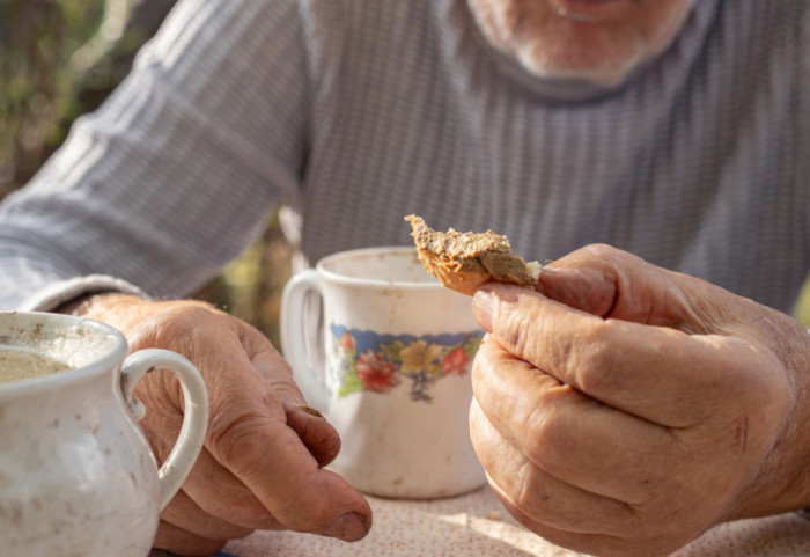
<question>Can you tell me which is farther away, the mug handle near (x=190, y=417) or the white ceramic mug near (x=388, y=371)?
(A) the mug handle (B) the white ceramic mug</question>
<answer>(B) the white ceramic mug</answer>
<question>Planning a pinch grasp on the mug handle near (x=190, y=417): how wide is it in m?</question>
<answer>0.025 metres</answer>
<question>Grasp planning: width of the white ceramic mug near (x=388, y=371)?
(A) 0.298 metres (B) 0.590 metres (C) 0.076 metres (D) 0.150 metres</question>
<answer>(C) 0.076 metres</answer>
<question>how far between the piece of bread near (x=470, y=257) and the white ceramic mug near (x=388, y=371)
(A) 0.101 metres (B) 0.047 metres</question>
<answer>(A) 0.101 metres</answer>
